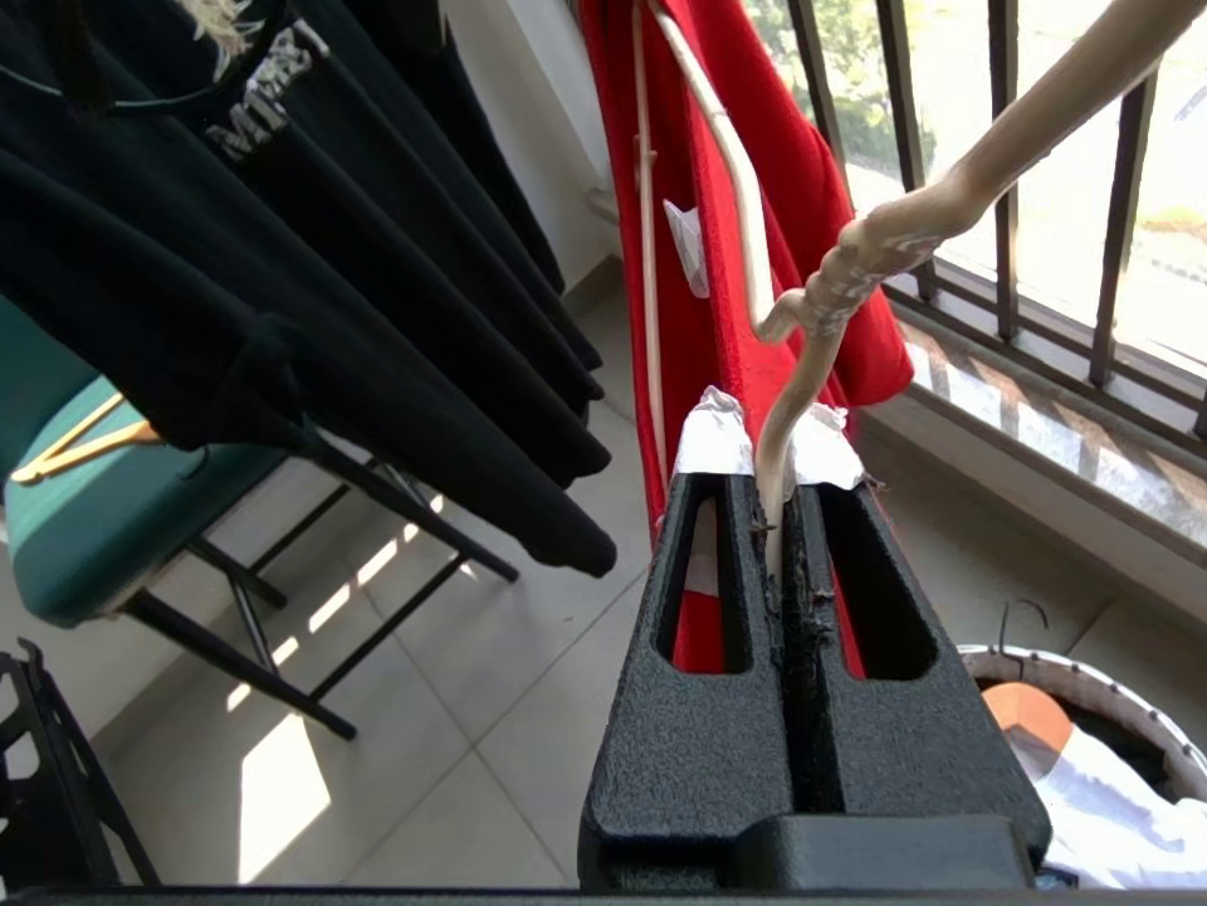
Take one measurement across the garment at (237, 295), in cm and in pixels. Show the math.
True size ~ 14.6 cm
Opposite edges: (140, 409), (293, 232)
Size in pixels = sqrt((293 - 140)**2 + (409 - 232)**2) = 234 px
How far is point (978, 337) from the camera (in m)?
1.039
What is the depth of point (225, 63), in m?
0.543
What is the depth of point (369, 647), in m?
1.625
